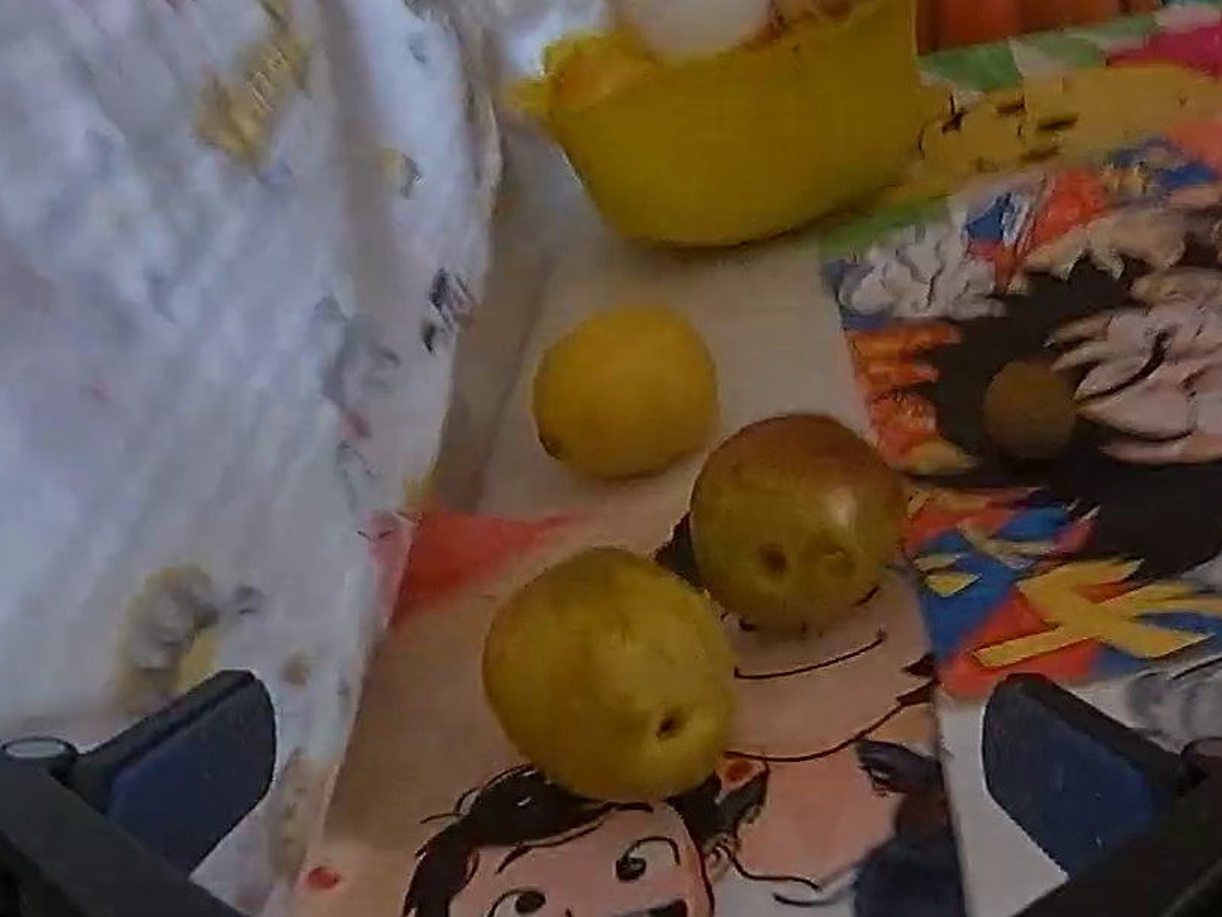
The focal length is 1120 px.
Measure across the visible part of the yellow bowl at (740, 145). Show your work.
Actual size: about 16.4 cm
Edge pixels: (583, 185), (917, 61)
Size in the image = sqrt((917 - 583)^2 + (185 - 61)^2) = 356 px
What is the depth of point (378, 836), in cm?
25.0
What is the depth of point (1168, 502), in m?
0.265
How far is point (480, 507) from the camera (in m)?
0.383
